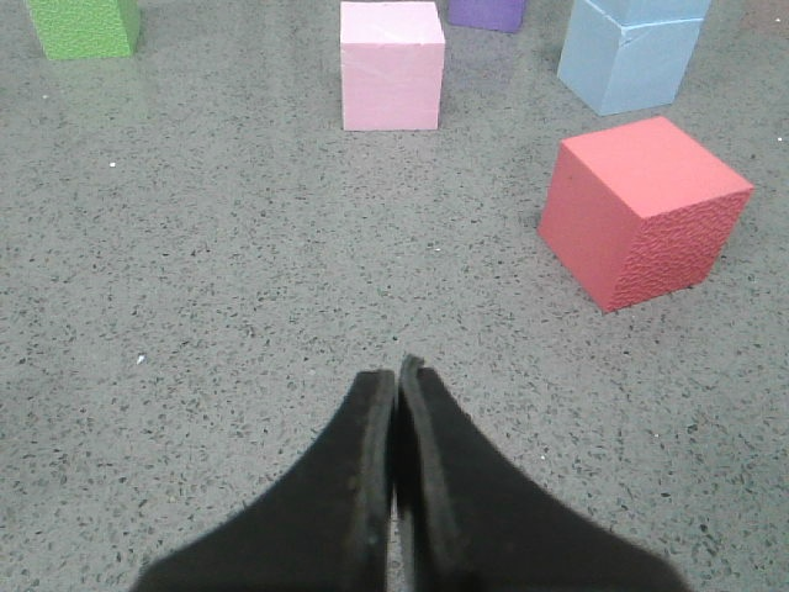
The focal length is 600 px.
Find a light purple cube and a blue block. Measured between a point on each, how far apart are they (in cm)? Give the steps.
Light purple cube: pixel (392, 43), depth ≈ 35.6 cm
Blue block: pixel (620, 67), depth ≈ 39.3 cm
Gap across the image ≈ 14.7 cm
Depth gap = 39.3 - 35.6 = 3.7 cm
Total distance = √(gap across the image² + depth gap²) = √(14.7² + 3.7²) = 15.2 cm
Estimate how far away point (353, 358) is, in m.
0.268
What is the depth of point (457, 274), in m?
0.306
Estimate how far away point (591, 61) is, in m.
0.413
